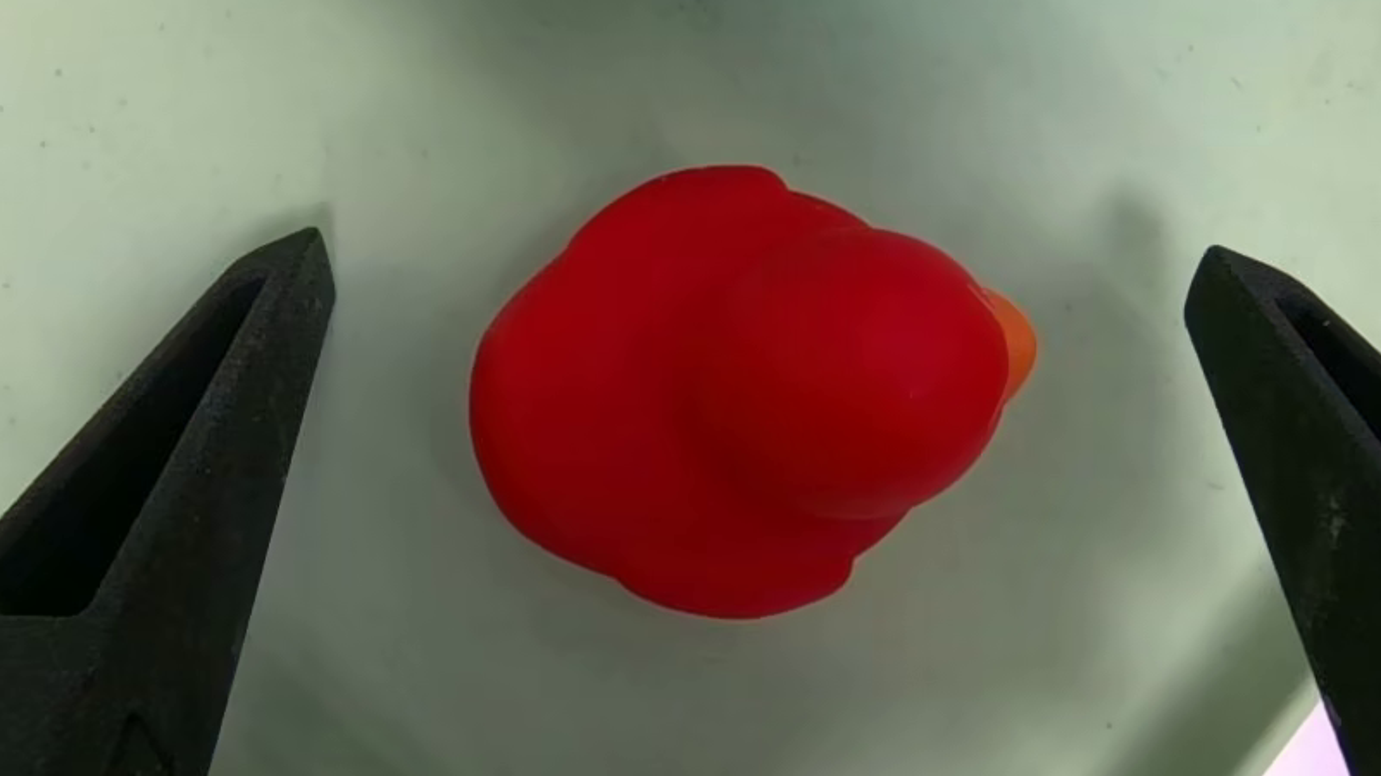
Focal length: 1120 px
I'm curious how wide the red rubber duck near (x=740, y=387) is. Report lengths in centimetres. Return JSON. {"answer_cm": 4.5}
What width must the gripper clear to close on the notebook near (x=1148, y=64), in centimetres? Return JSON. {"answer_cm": null}
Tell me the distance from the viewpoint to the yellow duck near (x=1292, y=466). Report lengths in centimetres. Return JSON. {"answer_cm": null}
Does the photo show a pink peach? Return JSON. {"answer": false}
